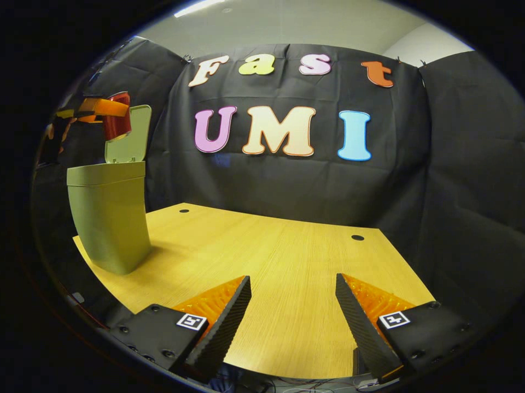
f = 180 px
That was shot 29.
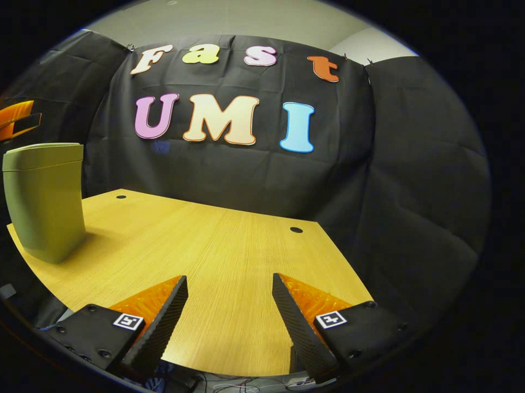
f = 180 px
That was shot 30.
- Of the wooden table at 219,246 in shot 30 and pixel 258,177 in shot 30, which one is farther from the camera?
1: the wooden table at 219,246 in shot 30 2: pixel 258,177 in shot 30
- 2
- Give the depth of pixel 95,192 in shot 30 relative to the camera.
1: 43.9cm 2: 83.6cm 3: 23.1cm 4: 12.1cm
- 2
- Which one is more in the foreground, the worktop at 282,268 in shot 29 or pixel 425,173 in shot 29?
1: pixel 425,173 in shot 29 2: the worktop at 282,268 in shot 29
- 2
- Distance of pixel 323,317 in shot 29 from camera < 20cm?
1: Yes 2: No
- 2
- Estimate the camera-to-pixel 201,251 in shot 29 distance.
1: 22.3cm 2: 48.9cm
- 2
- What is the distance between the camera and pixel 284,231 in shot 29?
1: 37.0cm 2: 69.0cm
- 2
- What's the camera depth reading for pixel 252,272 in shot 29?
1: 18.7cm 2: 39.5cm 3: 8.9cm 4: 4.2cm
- 2
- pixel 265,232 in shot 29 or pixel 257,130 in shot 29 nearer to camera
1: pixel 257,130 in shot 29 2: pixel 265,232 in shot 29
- 2
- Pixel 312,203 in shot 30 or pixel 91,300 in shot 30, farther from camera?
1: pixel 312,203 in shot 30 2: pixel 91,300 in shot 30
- 1
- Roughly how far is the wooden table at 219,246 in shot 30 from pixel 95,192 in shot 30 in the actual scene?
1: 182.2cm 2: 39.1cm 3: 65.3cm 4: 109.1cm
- 4
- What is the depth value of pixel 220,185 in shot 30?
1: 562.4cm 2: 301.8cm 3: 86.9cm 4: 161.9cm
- 3
